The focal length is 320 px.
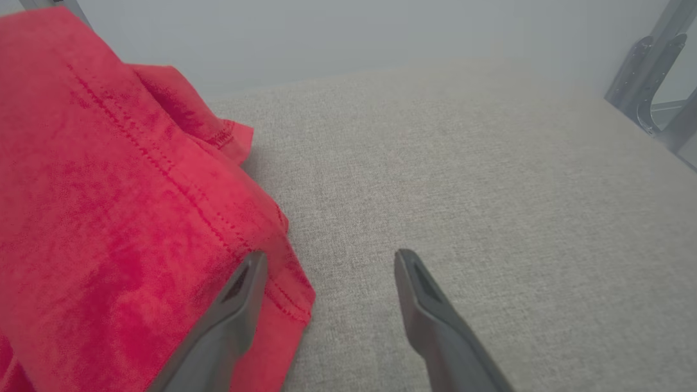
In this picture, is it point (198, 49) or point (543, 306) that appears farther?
point (198, 49)

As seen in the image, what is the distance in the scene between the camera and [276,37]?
1.756 feet

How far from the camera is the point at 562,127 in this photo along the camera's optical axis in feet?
0.746

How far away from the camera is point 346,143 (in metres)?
0.216

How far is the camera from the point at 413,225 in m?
0.163

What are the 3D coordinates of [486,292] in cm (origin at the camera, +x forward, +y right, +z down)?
(13.7, 6.0, 4.2)

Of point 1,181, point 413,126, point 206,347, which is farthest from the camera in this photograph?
point 413,126

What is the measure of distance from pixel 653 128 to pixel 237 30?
83.8 centimetres

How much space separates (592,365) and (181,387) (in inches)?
5.60

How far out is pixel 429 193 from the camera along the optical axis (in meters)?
0.180

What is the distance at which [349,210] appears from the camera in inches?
6.75

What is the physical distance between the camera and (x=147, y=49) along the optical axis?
517mm

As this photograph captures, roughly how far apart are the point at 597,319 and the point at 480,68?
0.769 feet

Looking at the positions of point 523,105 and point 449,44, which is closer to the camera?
point 523,105

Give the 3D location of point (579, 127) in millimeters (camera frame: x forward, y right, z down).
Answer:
(229, 157, -46)

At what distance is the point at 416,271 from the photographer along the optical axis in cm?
9.4

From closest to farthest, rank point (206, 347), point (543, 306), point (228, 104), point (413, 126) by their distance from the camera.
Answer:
1. point (206, 347)
2. point (543, 306)
3. point (413, 126)
4. point (228, 104)

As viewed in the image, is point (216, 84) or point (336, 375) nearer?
point (336, 375)

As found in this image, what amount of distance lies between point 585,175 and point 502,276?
0.097 m

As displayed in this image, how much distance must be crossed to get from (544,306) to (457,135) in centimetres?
12.3

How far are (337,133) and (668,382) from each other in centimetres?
20.5

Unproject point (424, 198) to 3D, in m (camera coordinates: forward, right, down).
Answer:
(0.177, 0.041, 0.002)

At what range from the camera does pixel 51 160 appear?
9.8cm
